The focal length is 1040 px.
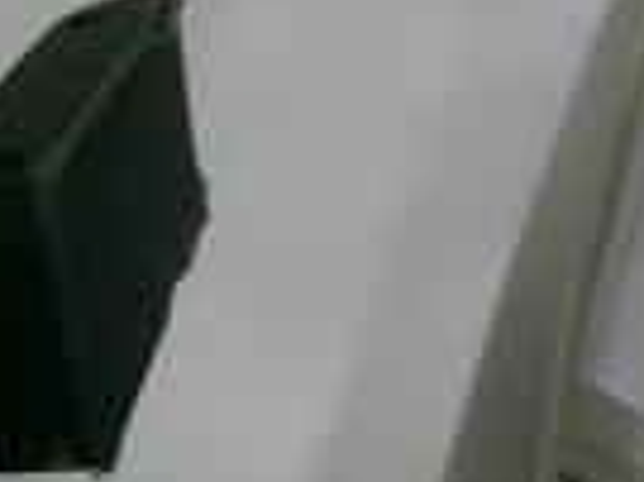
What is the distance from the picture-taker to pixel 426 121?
238 millimetres

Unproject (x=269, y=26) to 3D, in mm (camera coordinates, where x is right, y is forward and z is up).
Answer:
(-12, 241, 50)

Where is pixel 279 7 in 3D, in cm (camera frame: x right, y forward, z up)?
(-1.0, 24.1, 5.5)

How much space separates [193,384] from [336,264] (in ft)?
0.130

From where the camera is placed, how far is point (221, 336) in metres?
0.228

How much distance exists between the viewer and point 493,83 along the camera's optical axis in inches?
9.48

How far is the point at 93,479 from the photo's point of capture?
0.222 meters

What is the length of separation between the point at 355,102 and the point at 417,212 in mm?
29

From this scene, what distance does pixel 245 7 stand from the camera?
9.48 inches

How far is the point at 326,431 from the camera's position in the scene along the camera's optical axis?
0.225 m

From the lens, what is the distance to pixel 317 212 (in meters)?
0.233

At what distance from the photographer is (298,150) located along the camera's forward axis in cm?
23.6

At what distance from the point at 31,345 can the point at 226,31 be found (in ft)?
0.537

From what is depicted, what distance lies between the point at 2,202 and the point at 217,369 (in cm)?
14.9

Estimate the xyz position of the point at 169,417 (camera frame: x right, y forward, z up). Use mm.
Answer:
(-31, 225, -37)

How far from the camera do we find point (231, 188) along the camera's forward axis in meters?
0.234
